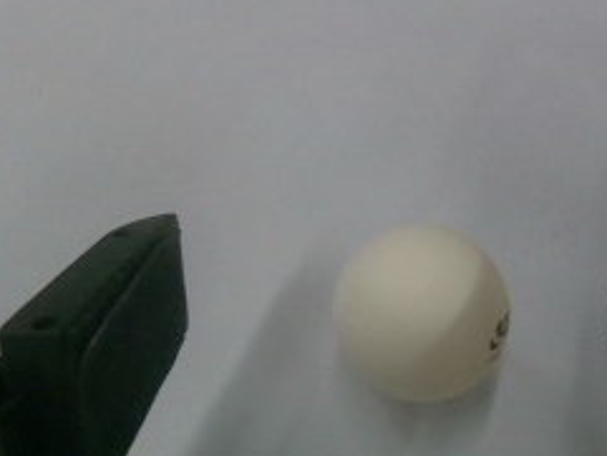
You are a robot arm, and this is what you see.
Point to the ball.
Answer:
421,313
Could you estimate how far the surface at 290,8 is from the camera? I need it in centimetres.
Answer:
about 23.6 cm
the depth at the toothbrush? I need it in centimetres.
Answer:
no toothbrush in this image
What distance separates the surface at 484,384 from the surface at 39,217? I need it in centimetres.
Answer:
about 13.2 cm
